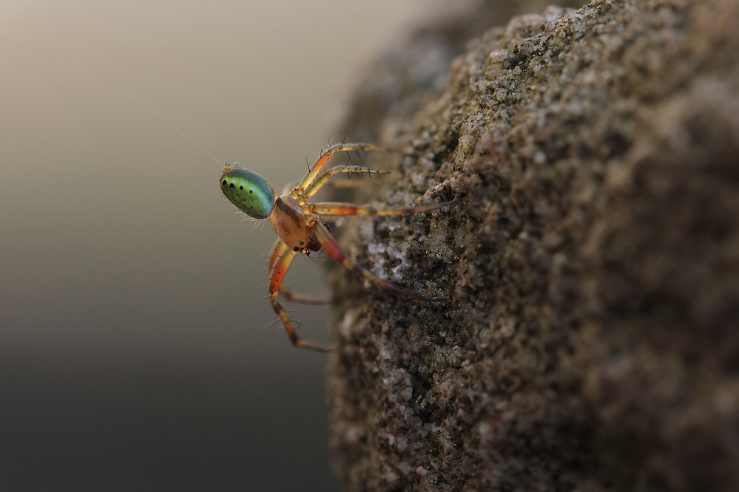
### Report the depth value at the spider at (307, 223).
4.2 centimeters

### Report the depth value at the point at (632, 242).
2.7 centimeters

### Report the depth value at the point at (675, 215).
2.6 centimeters

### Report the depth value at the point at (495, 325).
3.2 centimeters

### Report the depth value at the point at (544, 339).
3.0 centimeters

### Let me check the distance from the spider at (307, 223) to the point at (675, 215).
2.1 centimeters

